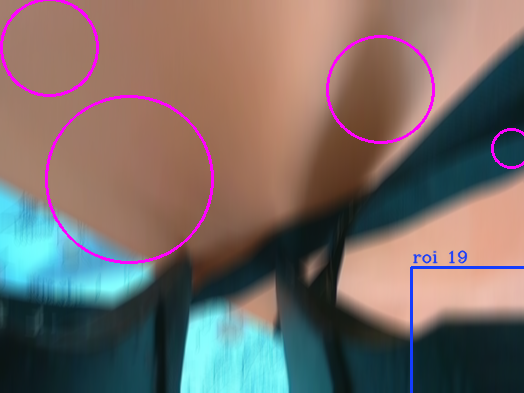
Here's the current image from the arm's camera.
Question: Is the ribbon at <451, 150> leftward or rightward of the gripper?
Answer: right

